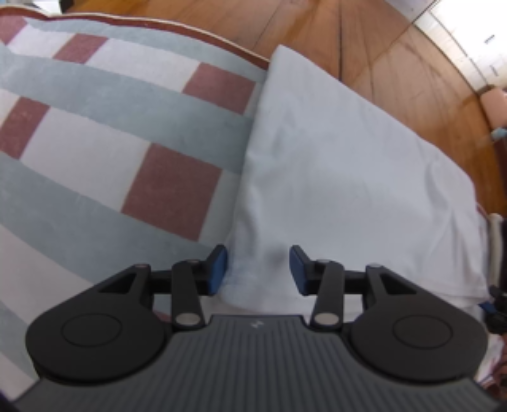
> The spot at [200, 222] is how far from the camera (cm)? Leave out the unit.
18.1
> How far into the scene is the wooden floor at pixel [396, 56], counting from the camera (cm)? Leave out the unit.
43.4
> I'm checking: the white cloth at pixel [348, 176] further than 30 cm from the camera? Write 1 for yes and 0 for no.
0
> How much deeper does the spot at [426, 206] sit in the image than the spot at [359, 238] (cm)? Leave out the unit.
6.2
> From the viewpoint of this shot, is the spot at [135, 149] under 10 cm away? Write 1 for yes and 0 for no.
0
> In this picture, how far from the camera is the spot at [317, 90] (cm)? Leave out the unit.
22.0
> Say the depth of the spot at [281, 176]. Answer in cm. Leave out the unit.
17.8
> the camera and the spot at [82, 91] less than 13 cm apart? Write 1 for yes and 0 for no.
0
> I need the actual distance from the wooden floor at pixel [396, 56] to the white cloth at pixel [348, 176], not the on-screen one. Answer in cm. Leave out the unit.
48.4
